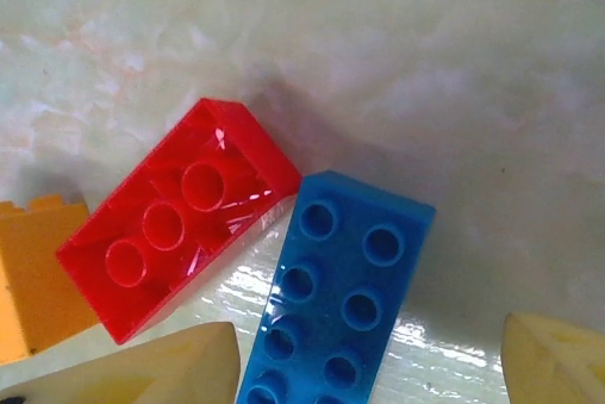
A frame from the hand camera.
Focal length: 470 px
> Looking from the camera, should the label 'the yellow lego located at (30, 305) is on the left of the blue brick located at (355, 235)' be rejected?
No
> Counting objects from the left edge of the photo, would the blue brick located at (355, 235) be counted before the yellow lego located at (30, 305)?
No
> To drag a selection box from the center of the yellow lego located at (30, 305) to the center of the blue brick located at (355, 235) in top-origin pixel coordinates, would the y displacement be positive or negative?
Negative
